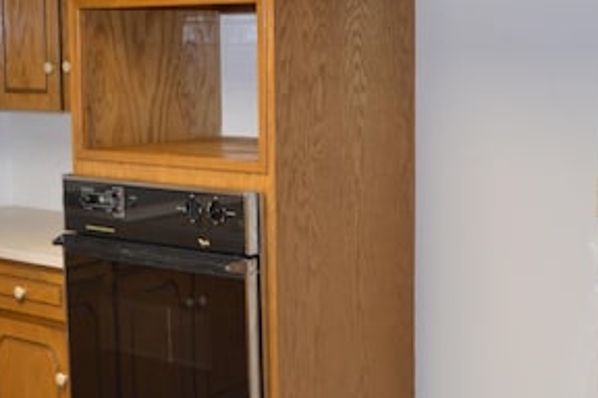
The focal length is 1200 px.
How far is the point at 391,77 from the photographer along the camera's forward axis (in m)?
3.41

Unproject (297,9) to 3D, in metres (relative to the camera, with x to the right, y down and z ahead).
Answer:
(0.00, -0.50, 3.12)

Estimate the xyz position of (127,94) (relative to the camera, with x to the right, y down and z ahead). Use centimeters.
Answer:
(-50, -31, 360)

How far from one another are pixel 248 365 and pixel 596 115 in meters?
1.14

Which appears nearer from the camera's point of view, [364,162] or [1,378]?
[364,162]

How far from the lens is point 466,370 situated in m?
3.50

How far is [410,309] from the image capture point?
355 centimetres

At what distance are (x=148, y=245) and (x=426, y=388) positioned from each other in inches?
37.1

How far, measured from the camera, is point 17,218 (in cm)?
446

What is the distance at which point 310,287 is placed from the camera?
3.20 meters

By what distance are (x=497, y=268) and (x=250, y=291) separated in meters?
0.75

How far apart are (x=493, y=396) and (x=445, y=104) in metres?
0.86

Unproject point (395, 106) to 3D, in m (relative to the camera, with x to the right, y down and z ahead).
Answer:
(0.28, -0.27, 3.43)

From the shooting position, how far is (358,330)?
11.1 feet

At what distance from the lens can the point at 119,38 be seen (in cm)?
357

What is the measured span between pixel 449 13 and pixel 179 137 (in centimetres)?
93

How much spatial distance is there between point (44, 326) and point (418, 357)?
117 cm

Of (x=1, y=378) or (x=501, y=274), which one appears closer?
(x=501, y=274)

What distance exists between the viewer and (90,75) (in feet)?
11.6

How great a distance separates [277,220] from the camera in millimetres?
3079

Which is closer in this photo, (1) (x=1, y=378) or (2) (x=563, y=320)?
(2) (x=563, y=320)
